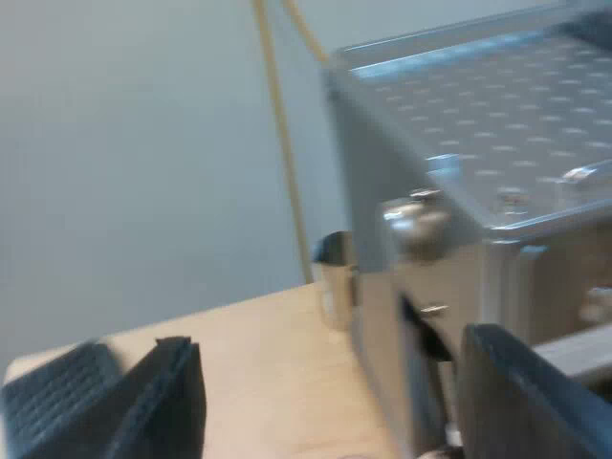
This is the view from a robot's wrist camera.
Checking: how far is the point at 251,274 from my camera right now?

104.2cm.

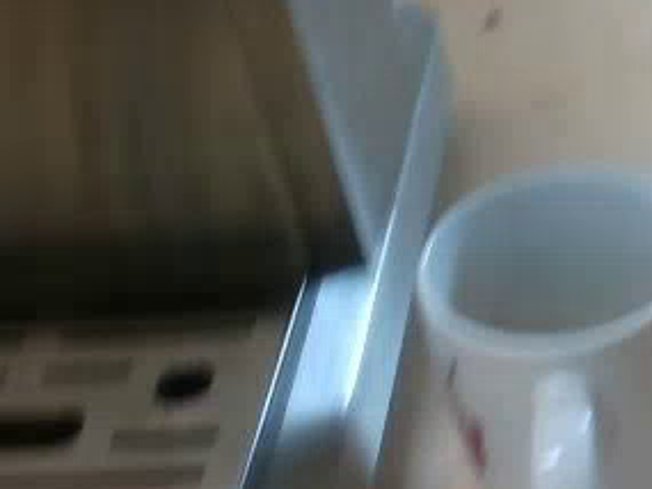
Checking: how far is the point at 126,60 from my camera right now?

44.3cm.

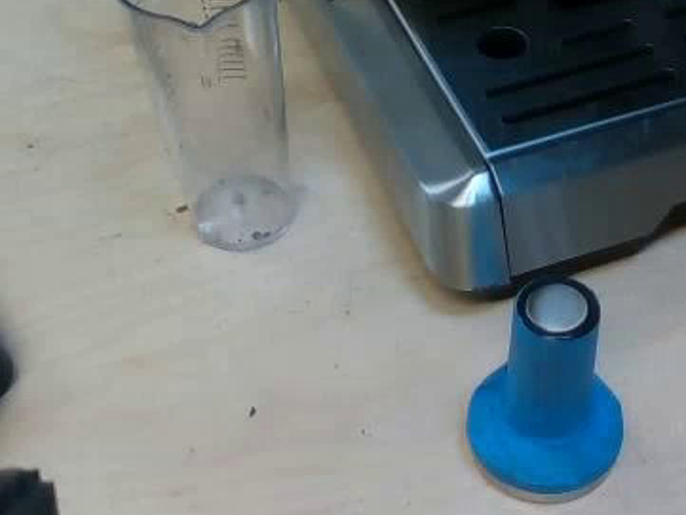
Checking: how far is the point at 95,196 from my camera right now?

47.4cm.

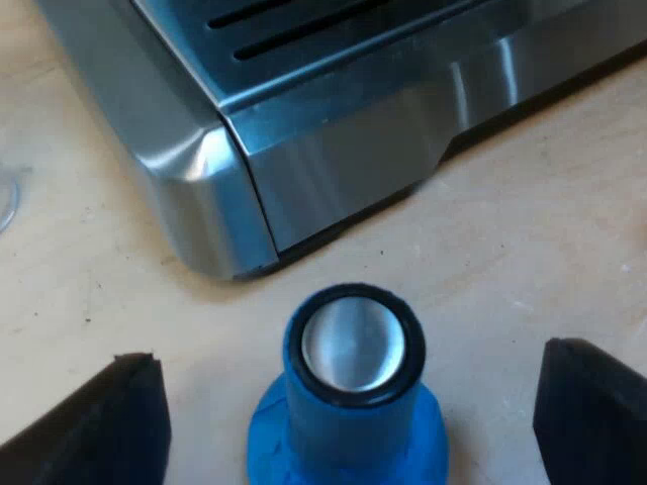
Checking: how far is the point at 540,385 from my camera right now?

11.8cm.

